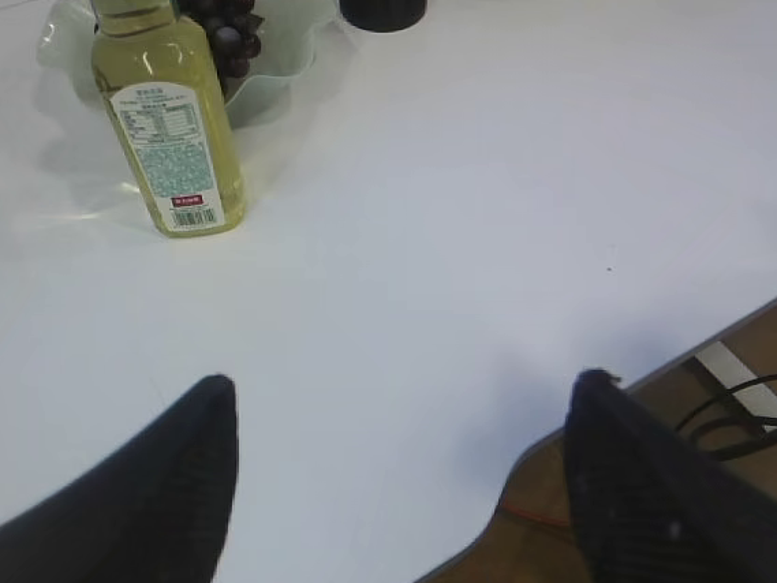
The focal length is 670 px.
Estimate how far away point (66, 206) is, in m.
0.467
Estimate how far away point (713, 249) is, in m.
0.442
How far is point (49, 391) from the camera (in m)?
0.381
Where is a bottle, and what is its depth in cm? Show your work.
Position in the image: (156, 77)
Opposite edges: (103, 96), (213, 66)
Size in the image = √((213 − 103)² + (96 − 66)²) = 114 px
Real size ≈ 6.0 cm
Depth = focal length × real size / size in the image = 670 × 6.0 / 114 = 35.3 cm
